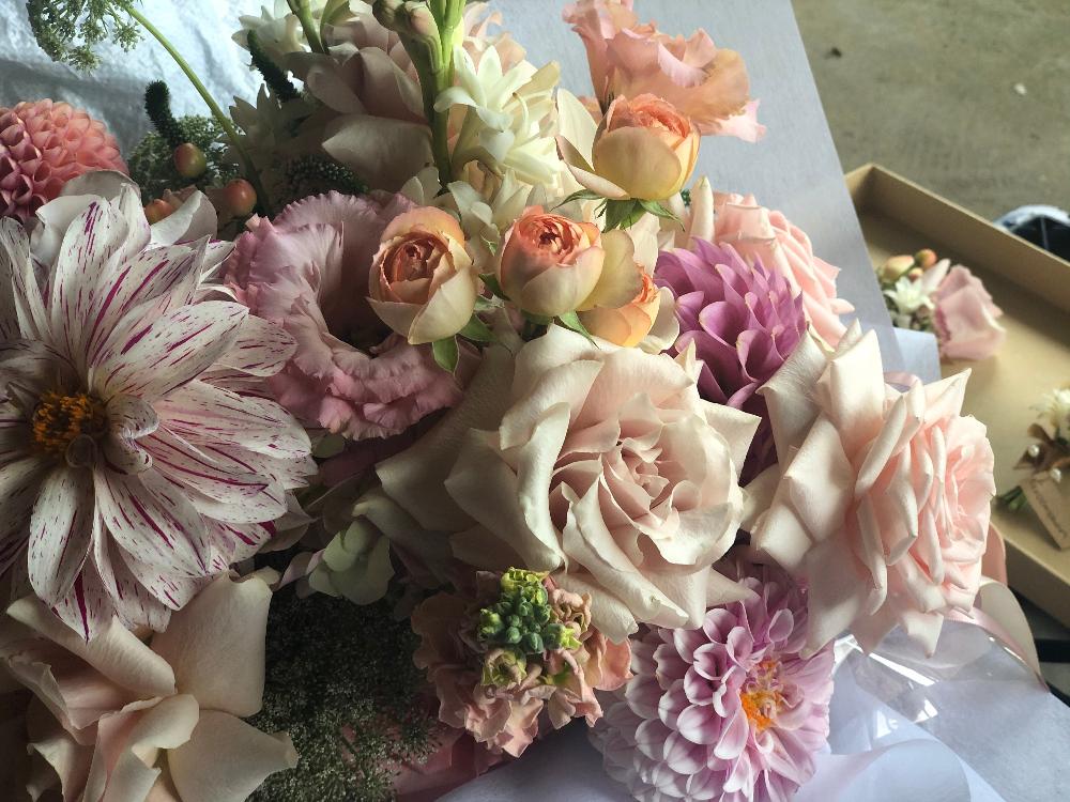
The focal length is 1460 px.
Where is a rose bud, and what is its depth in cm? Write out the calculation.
Location: (423, 277)
Edge pixels: (421, 207), (426, 341)
Apparent span = sqrt((426 - 421)**2 + (341 - 207)**2) = 134 px
Real span ~ 3.8 cm
Depth = focal length * real span / apparent span = 1460 * 3.8 / 134 = 41.4 cm
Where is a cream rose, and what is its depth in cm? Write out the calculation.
Location: (586, 477)
Edge pixels: (426, 435), (737, 522)
Apparent span = sqrt((737 - 426)**2 + (522 - 435)**2) = 323 px
Real span ~ 9.3 cm
Depth = focal length * real span / apparent span = 1460 * 9.3 / 323 = 42.0 cm
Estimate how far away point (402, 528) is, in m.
0.431
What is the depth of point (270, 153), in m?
0.505
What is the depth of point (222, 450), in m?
0.403
